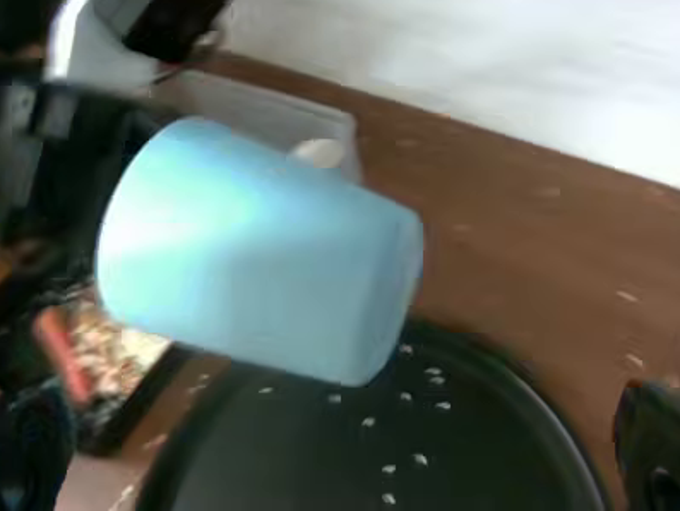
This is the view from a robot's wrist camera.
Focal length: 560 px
L/R of the light blue cup w.r.t. gripper = left
the round black tray at <437, 439> lateral position vs fingertips = right by 3.1 inches
gripper advance to level with the round black tray at <437, 439> = 9.7 inches
distance camera to the light blue cup = 6.1 inches
